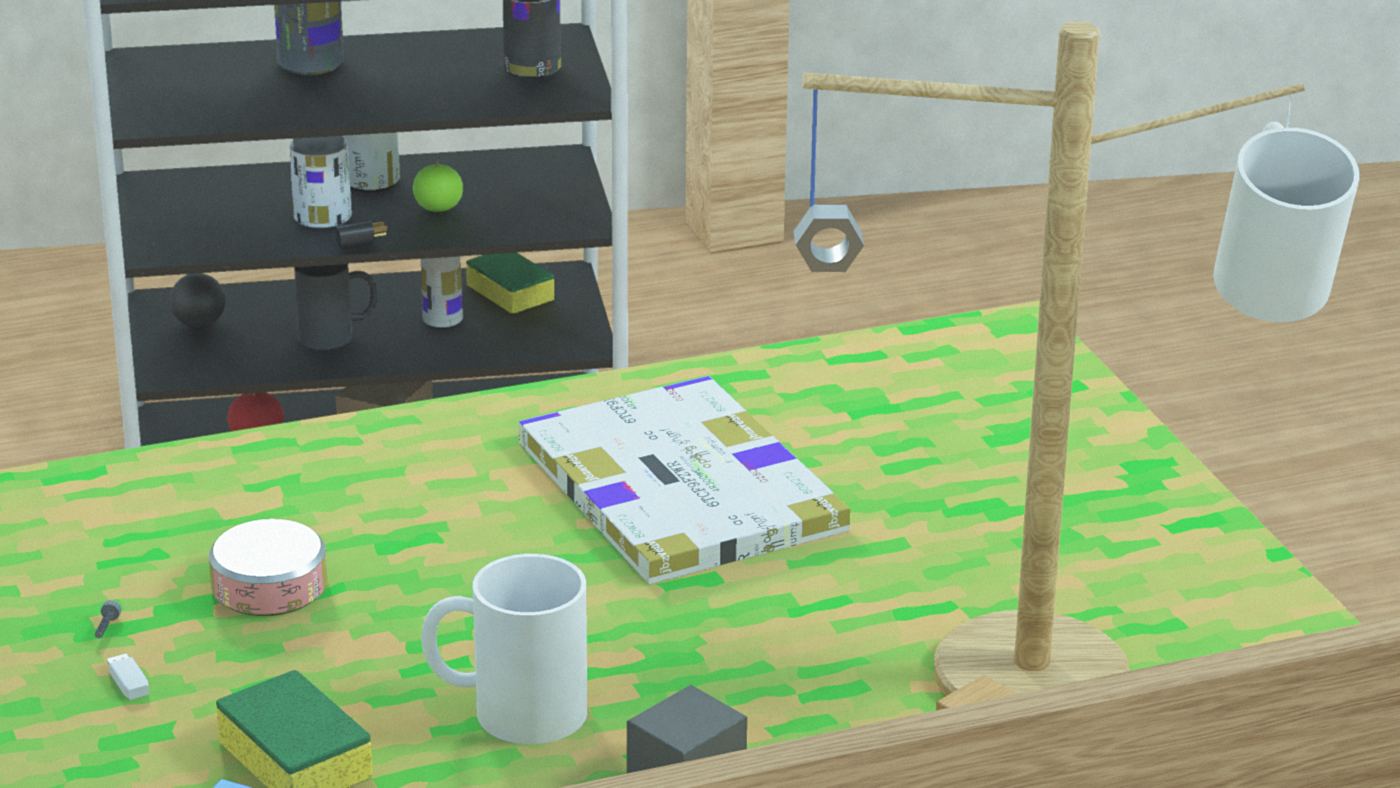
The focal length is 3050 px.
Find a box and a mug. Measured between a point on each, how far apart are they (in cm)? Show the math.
Box: at (683, 731), depth ~ 200.5 cm
Mug: at (522, 647), depth ~ 203.7 cm
Offset in the image plane ~ 12.0 cm
Depth offset = 203.7 - 200.5 = 3.2 cm
Straight-line distance = sqrt(offset in the image plane**2 + depth offset**2) = sqrt(12.0**2 + 3.2**2) = 12.4 cm
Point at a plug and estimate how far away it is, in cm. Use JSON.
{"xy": [128, 676], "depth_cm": 212.4}
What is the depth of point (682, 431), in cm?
241.0
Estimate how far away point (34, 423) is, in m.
4.220
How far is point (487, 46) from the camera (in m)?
4.007
